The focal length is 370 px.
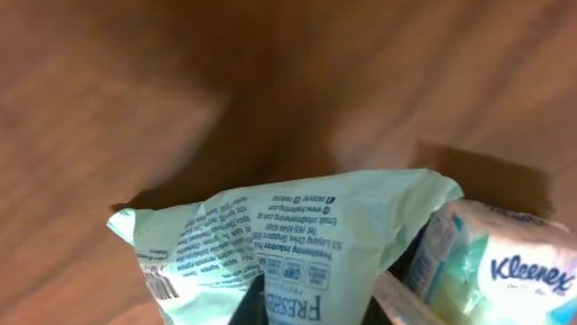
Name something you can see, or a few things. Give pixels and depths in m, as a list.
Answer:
- pale green plastic packet (293, 251): 0.074 m

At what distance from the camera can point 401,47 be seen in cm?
12.0

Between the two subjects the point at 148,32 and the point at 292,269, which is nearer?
the point at 292,269

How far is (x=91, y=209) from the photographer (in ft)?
0.465

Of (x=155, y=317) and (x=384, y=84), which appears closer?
(x=384, y=84)

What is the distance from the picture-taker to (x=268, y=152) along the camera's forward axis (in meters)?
0.133

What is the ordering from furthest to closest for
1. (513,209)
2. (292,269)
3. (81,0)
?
(513,209)
(81,0)
(292,269)

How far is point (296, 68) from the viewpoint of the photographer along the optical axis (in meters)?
0.123

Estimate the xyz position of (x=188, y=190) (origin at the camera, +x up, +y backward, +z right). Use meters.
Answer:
(-0.011, -0.139, -0.038)

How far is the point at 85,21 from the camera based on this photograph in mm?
118

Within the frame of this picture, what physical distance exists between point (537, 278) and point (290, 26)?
0.110 m

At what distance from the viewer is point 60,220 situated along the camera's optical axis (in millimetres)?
144

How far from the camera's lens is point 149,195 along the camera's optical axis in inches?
5.48

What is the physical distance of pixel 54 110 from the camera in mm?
128

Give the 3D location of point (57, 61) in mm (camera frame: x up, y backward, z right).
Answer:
(33, -123, -76)

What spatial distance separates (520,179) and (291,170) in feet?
0.286

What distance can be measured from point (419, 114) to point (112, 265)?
13.5cm

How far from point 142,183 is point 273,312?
0.086m
